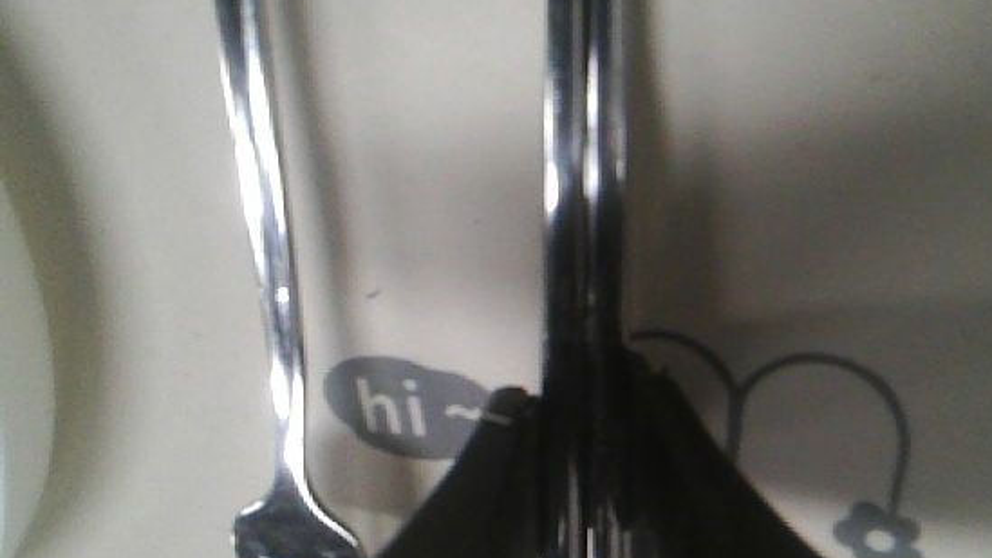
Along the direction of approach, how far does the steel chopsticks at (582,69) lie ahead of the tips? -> 1.7 cm
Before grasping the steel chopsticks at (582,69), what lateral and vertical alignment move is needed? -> left 0.2 cm / up 4.7 cm
